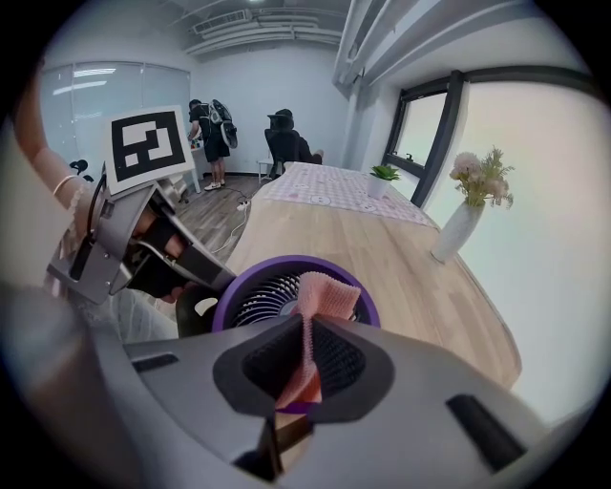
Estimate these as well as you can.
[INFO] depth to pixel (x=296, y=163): 39.9 in
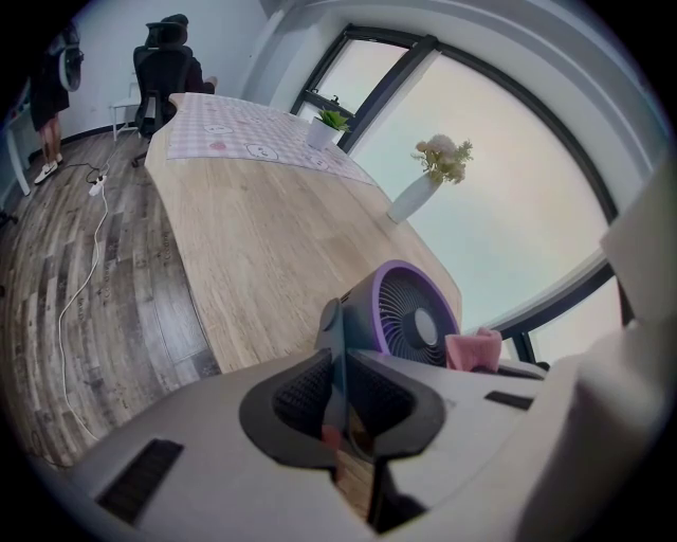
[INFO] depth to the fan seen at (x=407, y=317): 6.0 in
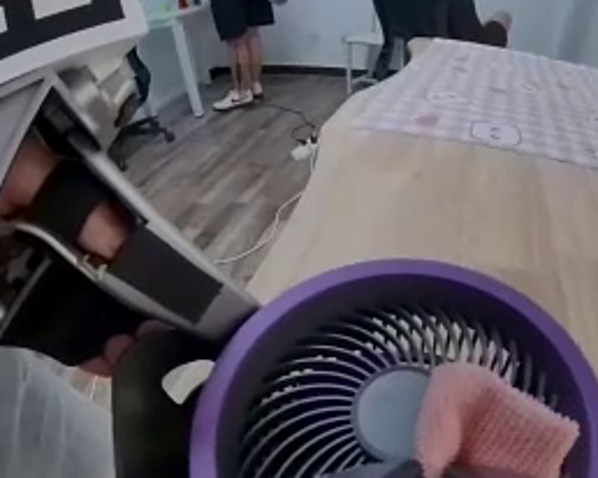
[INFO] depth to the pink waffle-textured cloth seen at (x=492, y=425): 3.5 in
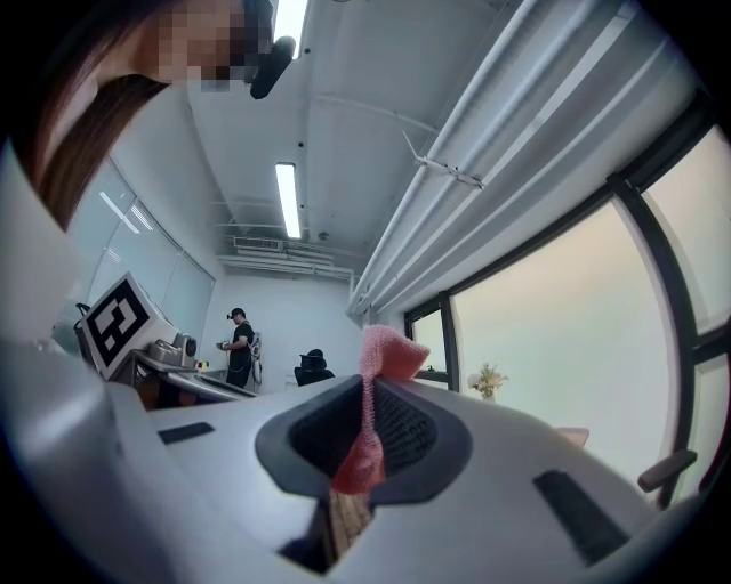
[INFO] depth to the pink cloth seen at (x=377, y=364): 4.2 in
